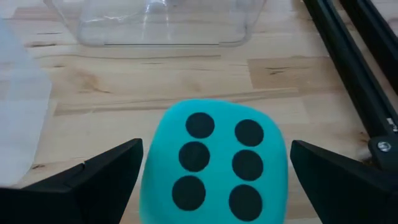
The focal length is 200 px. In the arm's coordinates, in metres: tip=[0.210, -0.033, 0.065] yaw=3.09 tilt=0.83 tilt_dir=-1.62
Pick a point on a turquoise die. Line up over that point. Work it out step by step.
Turquoise die: at (214, 162)
Where the gripper would land: (218, 147)
Gap right in the picture: about -0.002 m
Gap up in the picture: about -0.009 m
Picture right, in the arm's axes = (cos(yaw), sin(yaw)) = (cos(3.09), sin(3.09)) = (-0.999, 0.052)
Picture up, in the arm's axes = (-sin(yaw), cos(yaw)) = (-0.052, -0.999)
Move = gap right * picture right + gap up * picture up = -0.002 * (-0.999, 0.052) + (-0.009) * (-0.052, -0.999) = (0.002, 0.009) m
Goal = tip + move = (0.210, -0.033) + (0.002, 0.009) = (0.212, -0.024) m
Distance to move = sqrt(0.002^2 + 0.009^2) = 0.009 m
Lined up already (within 0.02 m)? 0.009 < 0.02, so yes
